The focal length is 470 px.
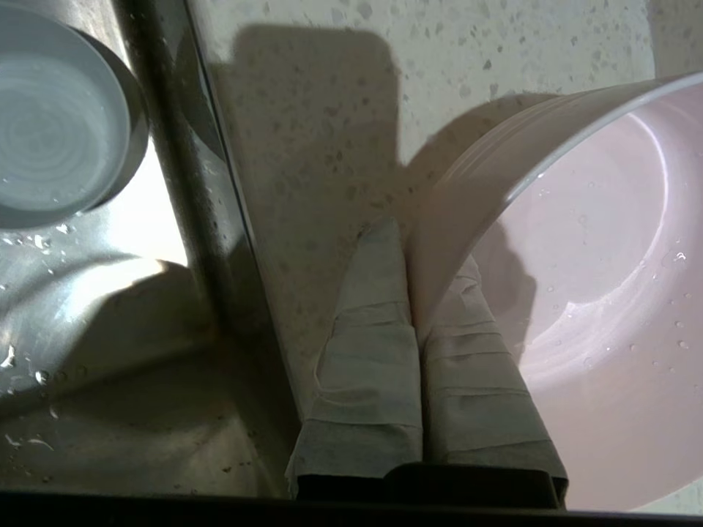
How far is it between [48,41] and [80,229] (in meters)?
0.12

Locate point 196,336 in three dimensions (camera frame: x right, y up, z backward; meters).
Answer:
(-0.112, -0.053, -0.345)

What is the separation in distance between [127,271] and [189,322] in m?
0.06

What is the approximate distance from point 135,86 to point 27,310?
166mm

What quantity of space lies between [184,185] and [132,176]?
0.04 metres

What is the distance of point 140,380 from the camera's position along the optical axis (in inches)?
13.01

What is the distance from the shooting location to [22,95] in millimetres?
306

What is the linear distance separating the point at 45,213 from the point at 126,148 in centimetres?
6.8

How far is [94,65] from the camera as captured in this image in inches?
11.70

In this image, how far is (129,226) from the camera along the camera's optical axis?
334 mm

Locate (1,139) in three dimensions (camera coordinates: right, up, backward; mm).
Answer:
(-223, 79, -305)

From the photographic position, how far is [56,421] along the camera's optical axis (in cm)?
31.6

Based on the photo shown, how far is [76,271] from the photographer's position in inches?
12.79

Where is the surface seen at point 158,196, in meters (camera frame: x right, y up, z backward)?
(-0.137, 0.048, -0.339)

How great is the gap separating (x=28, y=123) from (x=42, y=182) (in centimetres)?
3.9

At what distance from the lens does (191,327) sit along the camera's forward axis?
13.57 inches

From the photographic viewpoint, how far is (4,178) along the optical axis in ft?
1.00

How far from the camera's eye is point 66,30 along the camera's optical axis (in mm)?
285
